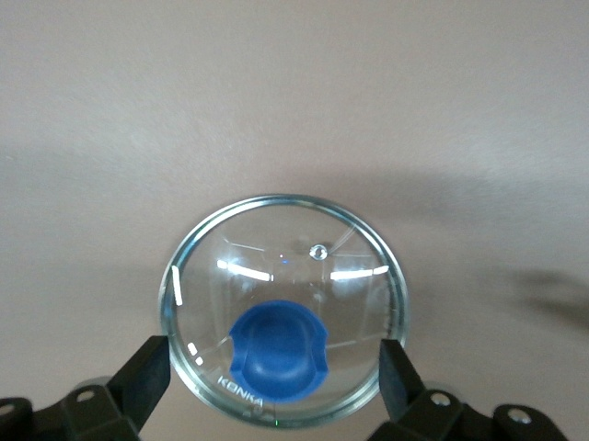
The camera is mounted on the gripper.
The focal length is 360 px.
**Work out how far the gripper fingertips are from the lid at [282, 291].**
Approximately 0.092 meters.

